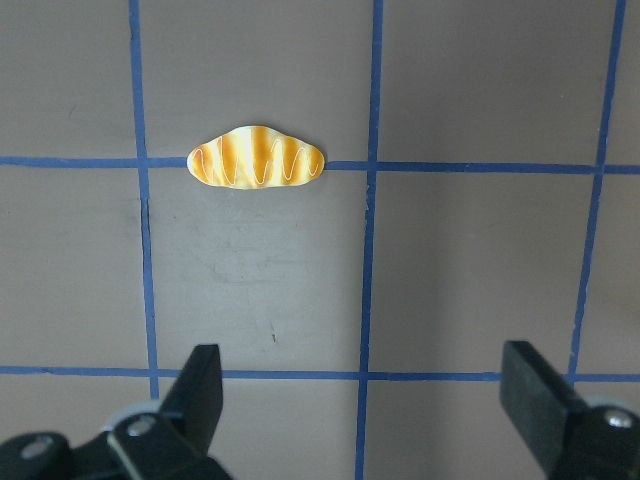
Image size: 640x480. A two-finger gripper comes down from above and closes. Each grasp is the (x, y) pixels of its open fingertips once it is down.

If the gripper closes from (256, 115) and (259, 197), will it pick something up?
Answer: Yes

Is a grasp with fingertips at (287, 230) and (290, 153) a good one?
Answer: No

